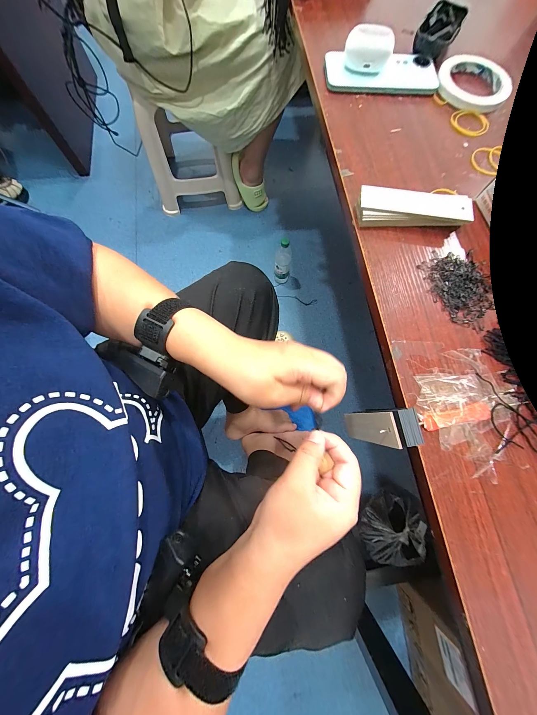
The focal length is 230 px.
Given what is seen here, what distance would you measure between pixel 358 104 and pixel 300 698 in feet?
5.148

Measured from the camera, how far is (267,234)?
1157 millimetres

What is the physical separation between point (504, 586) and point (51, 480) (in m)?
0.342

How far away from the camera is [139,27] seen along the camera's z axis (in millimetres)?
586

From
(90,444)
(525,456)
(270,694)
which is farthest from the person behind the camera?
(270,694)

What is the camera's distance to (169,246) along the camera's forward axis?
1128mm

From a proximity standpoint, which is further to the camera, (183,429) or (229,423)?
(229,423)

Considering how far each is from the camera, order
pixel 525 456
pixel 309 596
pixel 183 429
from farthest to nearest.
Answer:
pixel 183 429 → pixel 309 596 → pixel 525 456

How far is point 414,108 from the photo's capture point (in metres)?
0.343

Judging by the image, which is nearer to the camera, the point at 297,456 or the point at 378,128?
the point at 297,456

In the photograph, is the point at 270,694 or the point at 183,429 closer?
the point at 183,429

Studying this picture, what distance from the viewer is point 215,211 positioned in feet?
3.879

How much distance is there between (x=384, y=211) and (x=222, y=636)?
0.414 metres

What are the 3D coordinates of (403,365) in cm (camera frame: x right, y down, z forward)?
(13.5, 0.8, 23.5)

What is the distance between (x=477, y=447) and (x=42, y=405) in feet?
1.121

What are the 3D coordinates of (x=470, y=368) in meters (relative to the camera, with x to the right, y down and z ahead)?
(0.203, 0.011, 0.236)

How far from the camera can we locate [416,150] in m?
0.317

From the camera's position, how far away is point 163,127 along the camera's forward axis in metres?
1.151

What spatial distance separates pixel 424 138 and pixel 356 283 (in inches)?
29.69

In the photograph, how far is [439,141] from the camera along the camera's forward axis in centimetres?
32.5

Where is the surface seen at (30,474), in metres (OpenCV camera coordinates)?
(-0.136, 0.067, 0.134)

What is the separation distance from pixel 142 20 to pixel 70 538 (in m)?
1.034

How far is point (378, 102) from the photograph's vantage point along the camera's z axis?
1.124 feet
